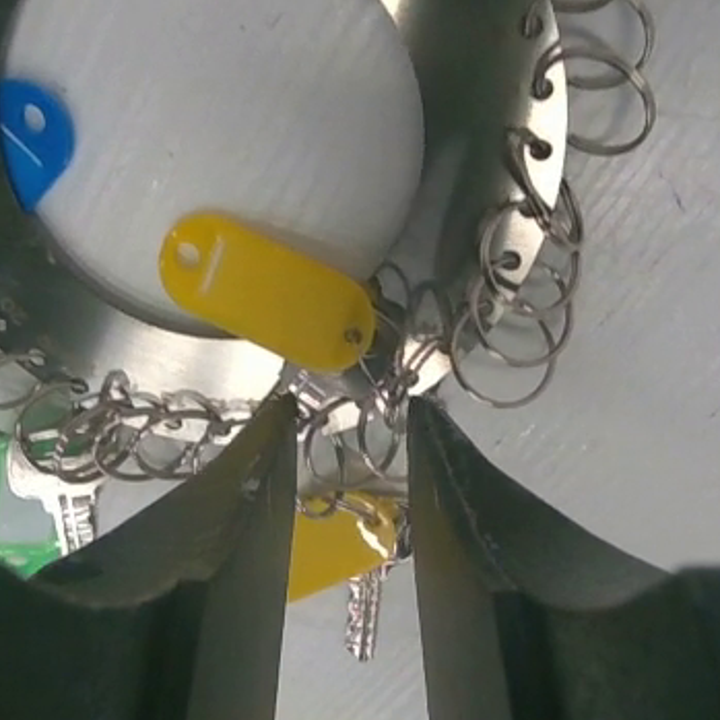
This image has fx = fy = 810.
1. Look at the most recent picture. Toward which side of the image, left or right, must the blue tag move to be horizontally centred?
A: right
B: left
A
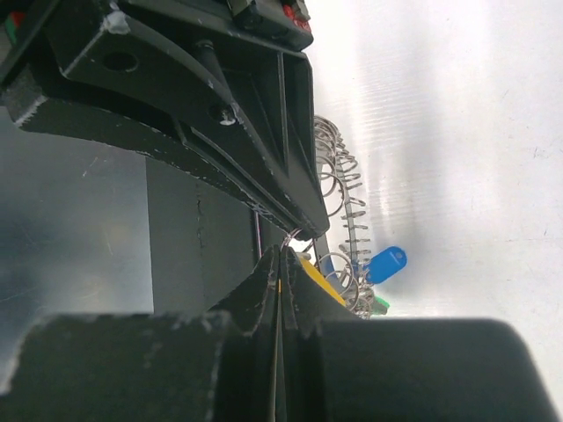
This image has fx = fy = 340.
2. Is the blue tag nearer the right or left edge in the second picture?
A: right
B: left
A
